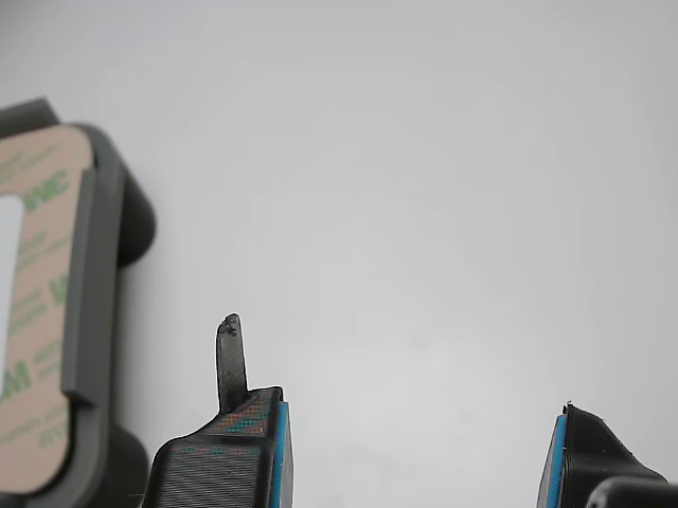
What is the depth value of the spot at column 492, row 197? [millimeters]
The depth of the spot at column 492, row 197 is 318 millimeters.
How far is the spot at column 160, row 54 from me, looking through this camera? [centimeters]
The depth of the spot at column 160, row 54 is 38.1 centimeters.
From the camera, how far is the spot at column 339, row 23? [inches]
Seen from the camera, the spot at column 339, row 23 lies at a depth of 14.7 inches.
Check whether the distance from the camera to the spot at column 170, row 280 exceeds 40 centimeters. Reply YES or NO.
NO
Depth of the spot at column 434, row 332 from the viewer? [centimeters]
The camera is separated from the spot at column 434, row 332 by 29.5 centimeters.
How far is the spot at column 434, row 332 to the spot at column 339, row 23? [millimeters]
Straight-line distance, the spot at column 434, row 332 to the spot at column 339, row 23: 182 millimeters.
